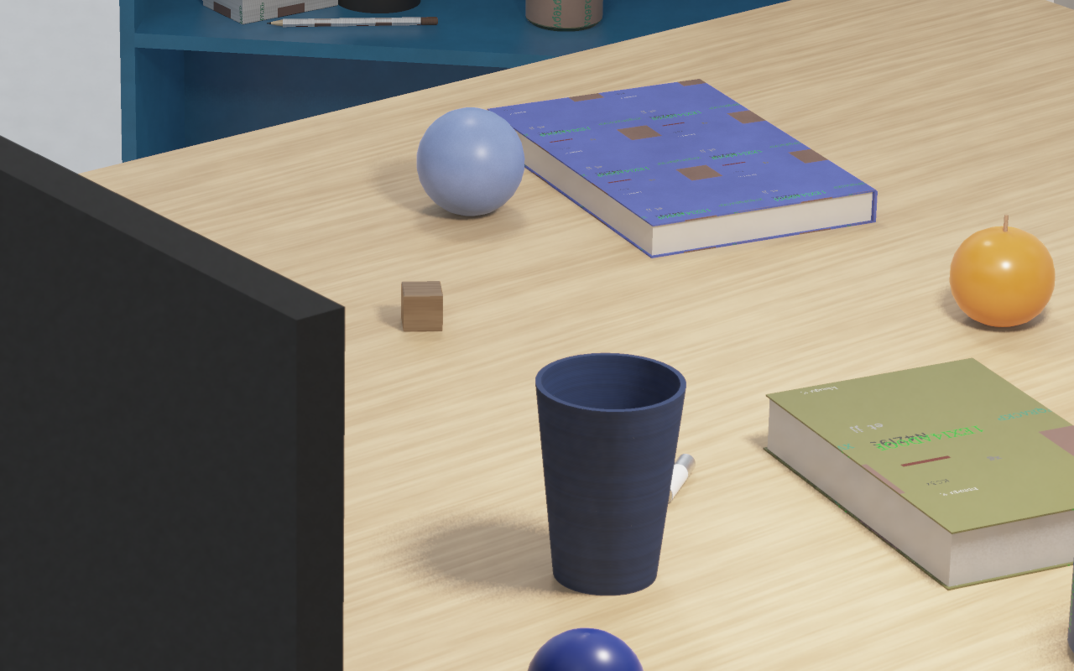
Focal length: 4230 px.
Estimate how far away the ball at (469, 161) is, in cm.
260.9
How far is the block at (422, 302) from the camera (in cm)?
250.3
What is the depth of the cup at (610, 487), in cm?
215.0
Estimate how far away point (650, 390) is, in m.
2.127
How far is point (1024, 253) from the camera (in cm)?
242.9
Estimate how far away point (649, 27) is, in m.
3.616
